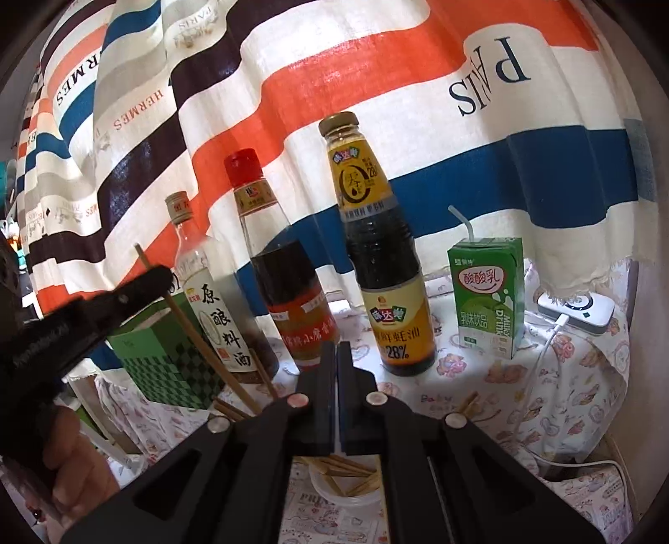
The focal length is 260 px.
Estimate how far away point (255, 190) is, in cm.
22.2
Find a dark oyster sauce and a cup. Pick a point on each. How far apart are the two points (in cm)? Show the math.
Dark oyster sauce: at (376, 260), depth ≈ 19.8 cm
Cup: at (346, 495), depth ≈ 17.1 cm
Difference across the image ≈ 21.0 cm
Depth difference = 19.8 − 17.1 = 2.7 cm
Straight-line distance = √(difference across the image² + depth difference²) = √(21.0² + 2.7²) = 21.2 cm
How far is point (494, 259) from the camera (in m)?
0.177
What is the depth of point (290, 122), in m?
0.193
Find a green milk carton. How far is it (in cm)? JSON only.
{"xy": [487, 293], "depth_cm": 19.5}
